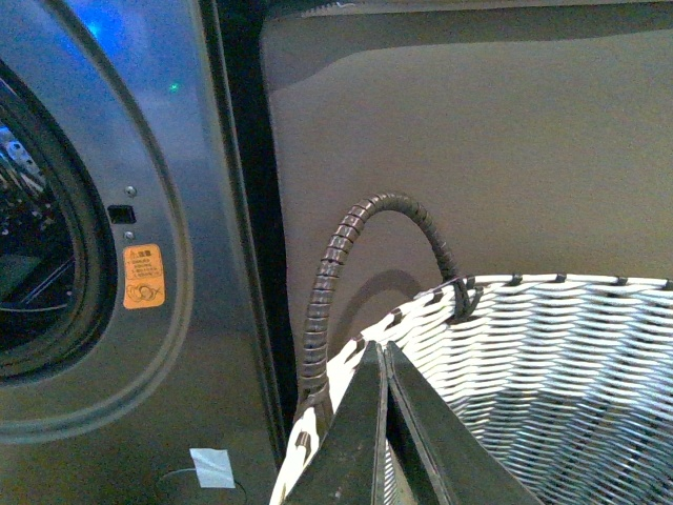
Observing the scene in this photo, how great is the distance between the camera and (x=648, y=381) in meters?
0.332

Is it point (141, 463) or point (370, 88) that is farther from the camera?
point (141, 463)

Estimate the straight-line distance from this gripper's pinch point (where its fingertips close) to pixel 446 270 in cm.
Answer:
19.2

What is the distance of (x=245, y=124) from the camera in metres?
0.303

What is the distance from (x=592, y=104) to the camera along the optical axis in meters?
0.277

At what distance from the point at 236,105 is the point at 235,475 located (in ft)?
1.279

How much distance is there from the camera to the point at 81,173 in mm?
308

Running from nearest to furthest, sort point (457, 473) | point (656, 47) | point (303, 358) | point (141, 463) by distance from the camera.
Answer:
point (457, 473) < point (303, 358) < point (656, 47) < point (141, 463)

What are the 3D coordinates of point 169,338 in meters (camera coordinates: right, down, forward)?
(-0.150, 0.072, 0.374)

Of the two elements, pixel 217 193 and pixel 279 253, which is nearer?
pixel 217 193

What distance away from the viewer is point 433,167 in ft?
0.996

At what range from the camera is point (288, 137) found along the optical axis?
30.3 cm

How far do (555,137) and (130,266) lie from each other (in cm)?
33.7

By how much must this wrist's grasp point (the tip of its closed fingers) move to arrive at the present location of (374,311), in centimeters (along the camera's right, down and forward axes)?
(2.6, 2.6, 27.5)

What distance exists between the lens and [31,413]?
439 millimetres

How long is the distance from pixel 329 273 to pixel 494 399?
0.792ft

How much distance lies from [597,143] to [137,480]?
1.849 ft

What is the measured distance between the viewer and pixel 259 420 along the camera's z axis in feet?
1.376

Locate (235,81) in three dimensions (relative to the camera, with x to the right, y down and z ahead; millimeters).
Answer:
(-70, -121, 286)

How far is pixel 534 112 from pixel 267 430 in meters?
0.373

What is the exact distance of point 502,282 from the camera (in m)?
0.293

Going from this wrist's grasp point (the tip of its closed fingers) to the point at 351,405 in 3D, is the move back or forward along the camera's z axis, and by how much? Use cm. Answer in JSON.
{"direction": "back", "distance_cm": 2.6}

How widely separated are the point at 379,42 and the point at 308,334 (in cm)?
19.3

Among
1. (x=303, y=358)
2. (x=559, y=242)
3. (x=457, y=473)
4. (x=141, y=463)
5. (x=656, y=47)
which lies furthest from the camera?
(x=141, y=463)

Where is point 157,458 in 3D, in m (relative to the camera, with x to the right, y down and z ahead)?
(-0.196, 0.219, 0.454)

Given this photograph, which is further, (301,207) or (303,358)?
(301,207)

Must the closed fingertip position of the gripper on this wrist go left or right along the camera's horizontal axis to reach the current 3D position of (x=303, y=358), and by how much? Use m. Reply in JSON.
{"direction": "left", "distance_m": 0.024}
